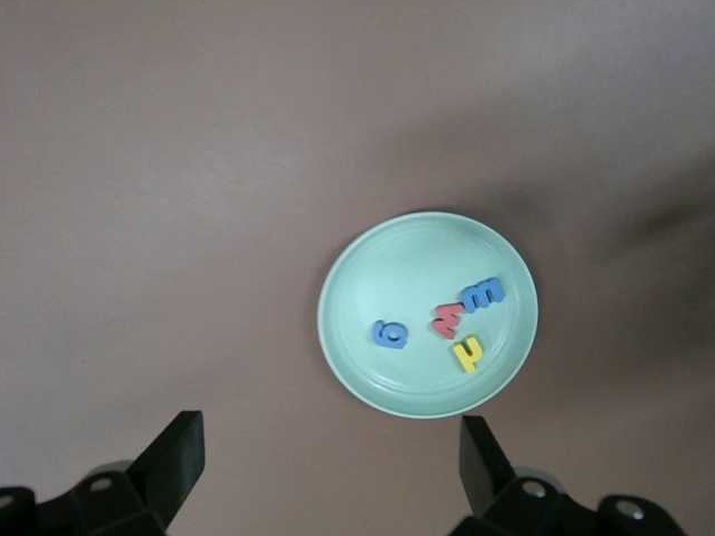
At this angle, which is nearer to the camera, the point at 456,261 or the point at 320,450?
the point at 456,261

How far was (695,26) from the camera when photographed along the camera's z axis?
36.0 cm

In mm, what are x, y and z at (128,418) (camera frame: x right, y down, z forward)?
(-238, 157, 450)

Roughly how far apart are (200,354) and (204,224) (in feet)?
0.429

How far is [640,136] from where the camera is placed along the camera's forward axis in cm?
38.1

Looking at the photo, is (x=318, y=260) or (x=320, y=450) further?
(x=320, y=450)

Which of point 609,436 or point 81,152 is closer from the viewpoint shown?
point 81,152

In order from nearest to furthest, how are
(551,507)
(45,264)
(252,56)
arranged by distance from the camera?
(551,507)
(252,56)
(45,264)

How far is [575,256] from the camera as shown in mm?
407

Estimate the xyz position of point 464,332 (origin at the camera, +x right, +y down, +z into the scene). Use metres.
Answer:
(0.104, 0.062, 0.420)

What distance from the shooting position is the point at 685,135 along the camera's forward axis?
0.380 m

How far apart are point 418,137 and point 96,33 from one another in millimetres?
285

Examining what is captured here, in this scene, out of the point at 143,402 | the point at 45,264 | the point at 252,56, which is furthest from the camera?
the point at 143,402

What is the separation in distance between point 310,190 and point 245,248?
82mm

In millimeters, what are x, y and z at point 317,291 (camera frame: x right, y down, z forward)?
(-38, 23, 416)

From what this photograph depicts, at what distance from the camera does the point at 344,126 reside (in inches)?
15.01

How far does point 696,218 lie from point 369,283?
0.309m

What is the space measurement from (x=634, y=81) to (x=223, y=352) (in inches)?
17.65

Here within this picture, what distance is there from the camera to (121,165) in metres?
0.390

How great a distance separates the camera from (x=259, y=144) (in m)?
0.385

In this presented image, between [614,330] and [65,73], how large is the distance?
0.554 metres

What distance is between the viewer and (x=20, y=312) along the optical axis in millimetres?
423

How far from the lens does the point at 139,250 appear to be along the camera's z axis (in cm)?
40.8
